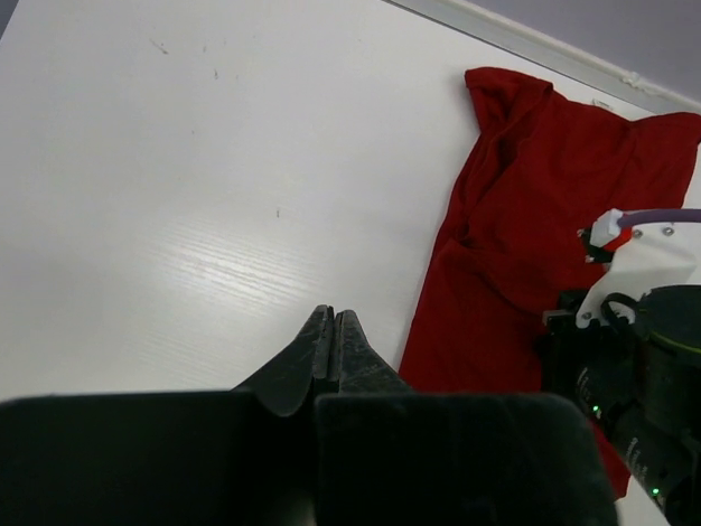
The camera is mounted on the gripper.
Depth reading at the spot at pixel (214, 214)? Answer in mm.
=> 399
How far is the spot at pixel (214, 214) located from the desk at (196, 251)? Answer in mm.
=> 37
Using depth, how far is the spot at pixel (235, 273) from the spot at pixel (91, 465)? Answer in mm.
=> 374
Depth estimate for the spot at pixel (91, 465), please. Answer in mm.
=> 31
Where along the depth axis is the spot at pixel (274, 100), counting from the camera? Answer in mm.
=> 419
So how far is the spot at pixel (274, 100) from the spot at pixel (65, 311)? Answer in mm.
=> 265
